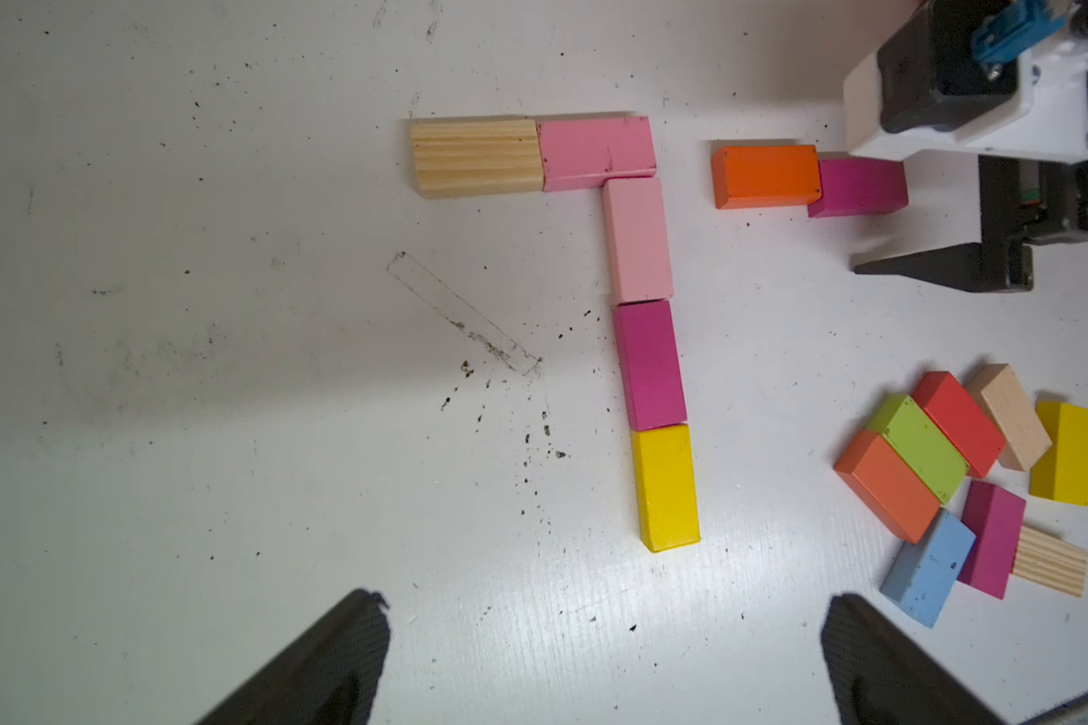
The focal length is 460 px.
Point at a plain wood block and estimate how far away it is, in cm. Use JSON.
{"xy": [471, 156], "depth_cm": 22.0}
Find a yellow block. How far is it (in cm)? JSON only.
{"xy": [662, 447], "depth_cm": 23.6}
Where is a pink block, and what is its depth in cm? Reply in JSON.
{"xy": [594, 150], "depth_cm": 23.5}
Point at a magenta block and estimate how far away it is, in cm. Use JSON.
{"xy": [863, 184], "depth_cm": 27.2}
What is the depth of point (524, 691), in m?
0.226
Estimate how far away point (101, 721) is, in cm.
18.9
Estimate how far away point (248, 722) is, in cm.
6.1
